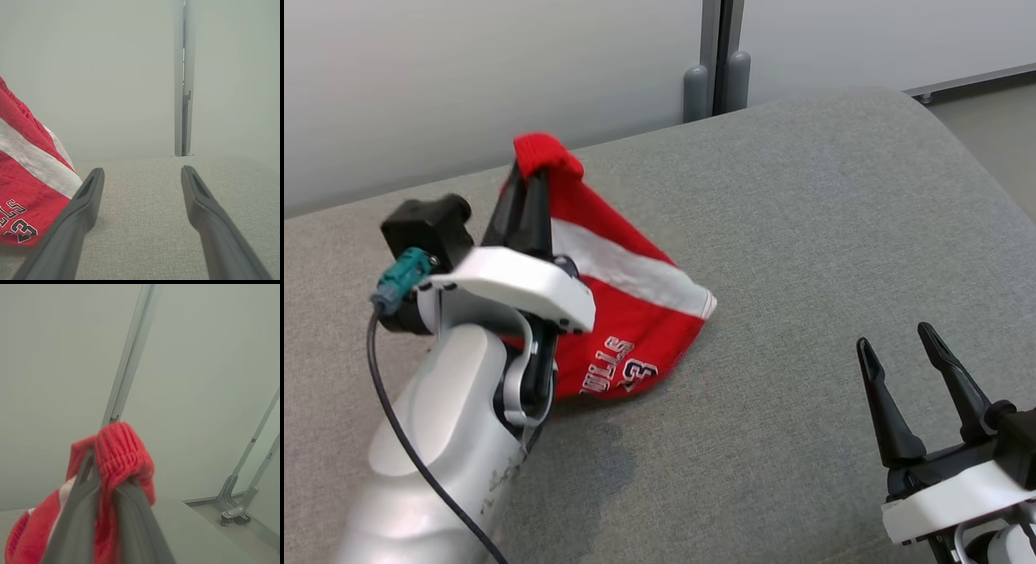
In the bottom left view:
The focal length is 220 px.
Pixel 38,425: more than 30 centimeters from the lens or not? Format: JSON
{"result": true}
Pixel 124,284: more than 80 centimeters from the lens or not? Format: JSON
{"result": false}
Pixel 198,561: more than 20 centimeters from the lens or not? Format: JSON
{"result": true}
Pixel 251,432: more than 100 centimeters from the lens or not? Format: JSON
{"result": true}
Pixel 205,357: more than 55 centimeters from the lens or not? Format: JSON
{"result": true}
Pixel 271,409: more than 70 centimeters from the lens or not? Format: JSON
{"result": true}
